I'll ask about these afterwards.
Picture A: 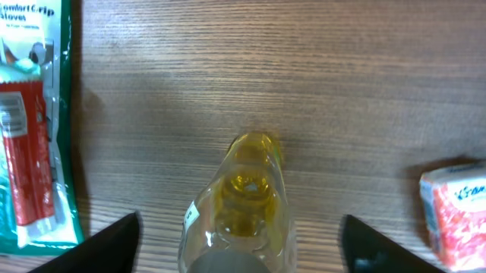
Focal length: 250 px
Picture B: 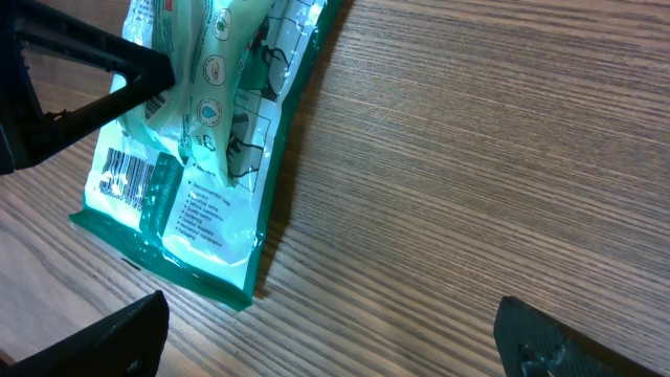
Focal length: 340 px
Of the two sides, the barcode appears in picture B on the left.
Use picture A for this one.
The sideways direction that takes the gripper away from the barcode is right.
